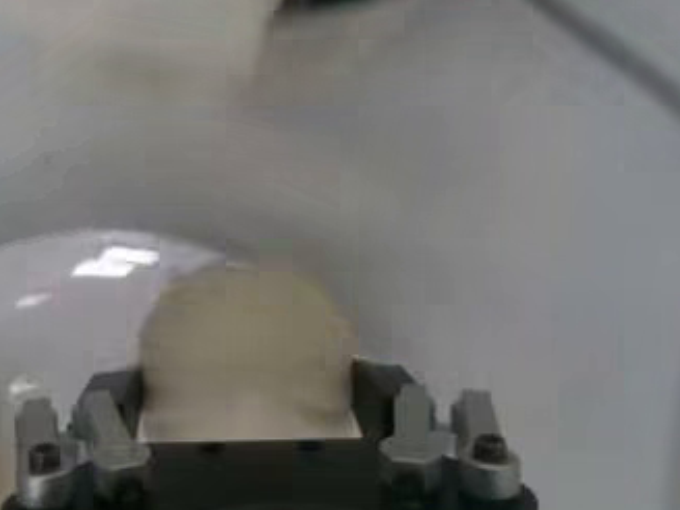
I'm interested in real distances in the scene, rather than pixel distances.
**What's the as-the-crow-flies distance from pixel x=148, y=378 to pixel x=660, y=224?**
33.9 centimetres

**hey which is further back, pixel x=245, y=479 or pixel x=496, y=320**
Pixel x=496, y=320

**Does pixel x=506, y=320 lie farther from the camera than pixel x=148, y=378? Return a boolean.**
True

